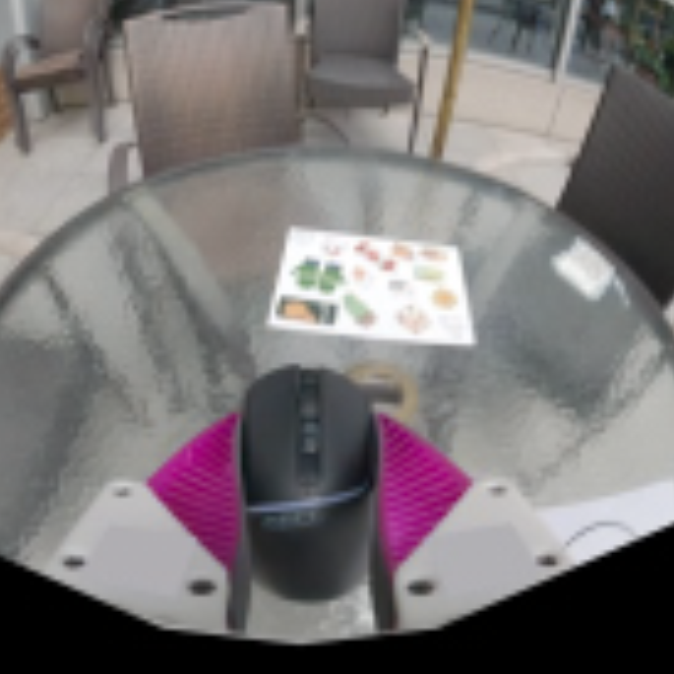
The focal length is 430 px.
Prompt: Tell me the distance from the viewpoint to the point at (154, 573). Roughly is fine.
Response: Approx. 7 cm.

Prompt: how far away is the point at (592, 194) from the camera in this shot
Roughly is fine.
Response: Approx. 102 cm.

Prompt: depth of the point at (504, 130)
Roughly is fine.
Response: Approx. 254 cm.

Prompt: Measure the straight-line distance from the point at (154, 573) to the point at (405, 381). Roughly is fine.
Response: Approx. 35 cm.

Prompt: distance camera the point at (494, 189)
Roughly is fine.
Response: Approx. 63 cm.

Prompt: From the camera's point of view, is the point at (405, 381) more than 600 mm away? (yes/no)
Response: No.

